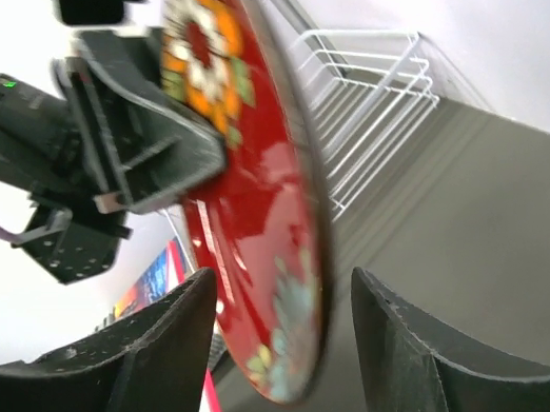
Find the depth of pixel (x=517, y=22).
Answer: 0.329 meters from the camera.
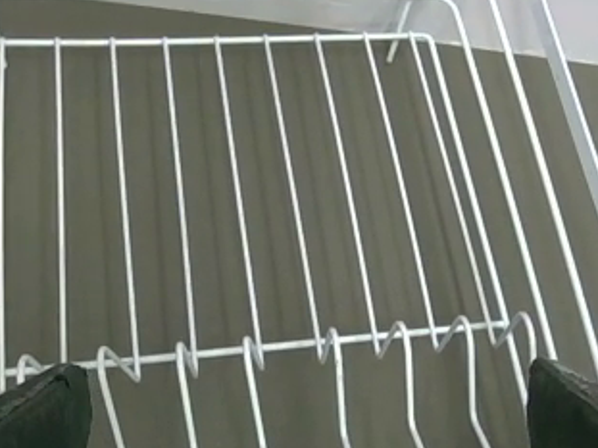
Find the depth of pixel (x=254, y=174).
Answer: 0.427 meters from the camera.
